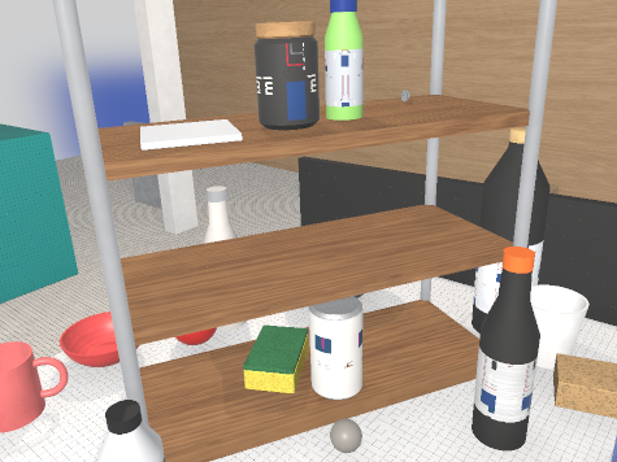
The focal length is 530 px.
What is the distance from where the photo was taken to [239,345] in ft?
2.58

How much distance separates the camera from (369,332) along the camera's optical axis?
0.81 meters

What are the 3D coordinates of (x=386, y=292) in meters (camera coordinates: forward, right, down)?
(0.966, 0.141, 0.112)

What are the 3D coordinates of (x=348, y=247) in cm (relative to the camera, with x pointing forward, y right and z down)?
(69.2, 5.2, 2.2)

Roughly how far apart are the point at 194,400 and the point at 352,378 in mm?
204

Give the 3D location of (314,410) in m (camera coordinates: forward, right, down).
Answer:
(0.651, 0.008, 0.220)

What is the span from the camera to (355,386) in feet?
2.18

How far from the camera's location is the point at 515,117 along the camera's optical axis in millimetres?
610

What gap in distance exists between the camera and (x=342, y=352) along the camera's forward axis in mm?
639

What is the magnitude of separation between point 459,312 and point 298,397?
0.35 m

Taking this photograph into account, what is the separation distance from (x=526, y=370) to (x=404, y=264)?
17.2 cm

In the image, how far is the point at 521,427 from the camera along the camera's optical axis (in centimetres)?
60.0

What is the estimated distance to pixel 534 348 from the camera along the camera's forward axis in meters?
0.56

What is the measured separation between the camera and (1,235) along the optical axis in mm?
2186

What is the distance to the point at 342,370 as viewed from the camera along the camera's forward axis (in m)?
0.65
